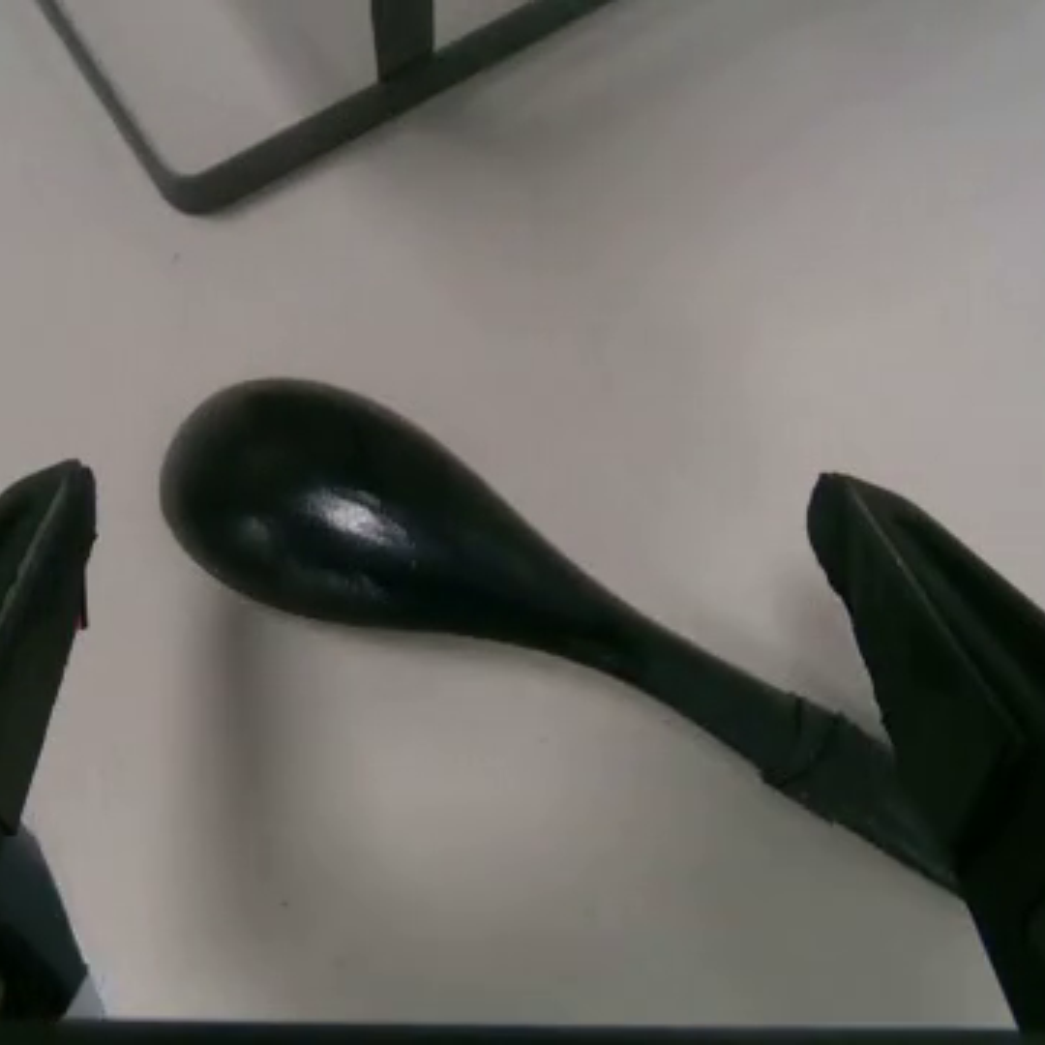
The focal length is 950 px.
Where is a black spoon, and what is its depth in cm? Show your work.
Position in the image: (512, 593)
Endpoints: (171, 441), (862, 729)
Span in pixels = sqrt((862 - 171)**2 + (729 - 441)**2) = 749 px
Actual span ~ 13.8 cm
Depth = focal length * actual span / span in pixels = 950 * 13.8 / 749 = 17.5 cm
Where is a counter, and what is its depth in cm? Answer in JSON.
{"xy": [918, 262], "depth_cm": 21.6}
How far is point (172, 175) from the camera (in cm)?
19.0
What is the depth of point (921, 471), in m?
0.20
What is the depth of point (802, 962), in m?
0.18
